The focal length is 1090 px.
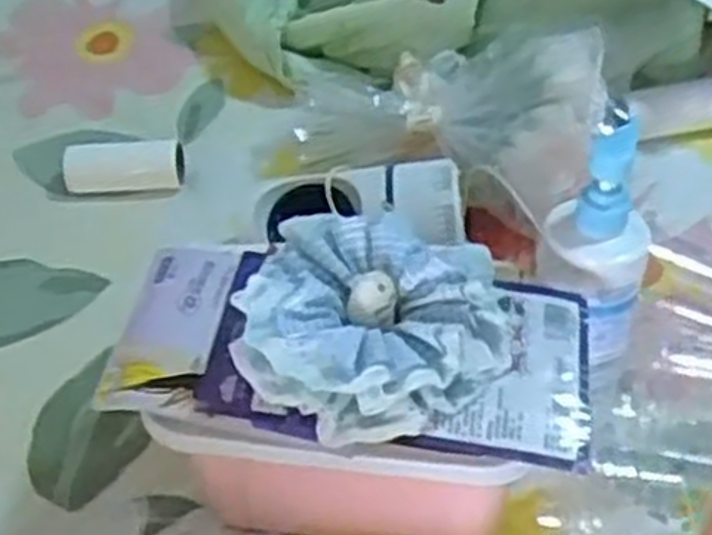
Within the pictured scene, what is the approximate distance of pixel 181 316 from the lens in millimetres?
645

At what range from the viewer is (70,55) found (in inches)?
42.69

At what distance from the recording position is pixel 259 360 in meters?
0.577

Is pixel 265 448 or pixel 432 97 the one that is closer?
pixel 265 448

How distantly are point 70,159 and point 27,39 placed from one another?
23.4 centimetres

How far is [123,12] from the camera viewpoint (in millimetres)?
1120

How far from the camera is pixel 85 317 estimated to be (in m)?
0.863

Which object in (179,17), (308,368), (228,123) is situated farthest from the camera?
(179,17)

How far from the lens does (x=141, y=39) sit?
109.3 cm

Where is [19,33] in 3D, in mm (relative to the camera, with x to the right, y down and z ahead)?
(-352, -246, 1114)

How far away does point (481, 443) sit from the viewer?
0.582 m

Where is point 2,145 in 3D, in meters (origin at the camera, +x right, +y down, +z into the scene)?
(-0.330, -0.113, 0.993)

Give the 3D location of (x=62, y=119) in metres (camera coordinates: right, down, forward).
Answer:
(-0.279, -0.141, 1.016)

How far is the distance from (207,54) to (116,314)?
0.326 metres

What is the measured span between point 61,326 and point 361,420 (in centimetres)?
36.6

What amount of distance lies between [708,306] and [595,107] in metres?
0.169

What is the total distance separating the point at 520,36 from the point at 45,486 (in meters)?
0.521

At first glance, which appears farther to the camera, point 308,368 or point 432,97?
point 432,97

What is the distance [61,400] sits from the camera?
793 mm

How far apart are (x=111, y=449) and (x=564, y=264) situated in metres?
0.338

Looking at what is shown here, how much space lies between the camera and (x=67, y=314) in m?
0.864

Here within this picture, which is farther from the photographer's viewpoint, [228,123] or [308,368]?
[228,123]

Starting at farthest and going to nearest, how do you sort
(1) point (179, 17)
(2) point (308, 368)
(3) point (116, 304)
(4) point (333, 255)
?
(1) point (179, 17) > (3) point (116, 304) > (4) point (333, 255) > (2) point (308, 368)
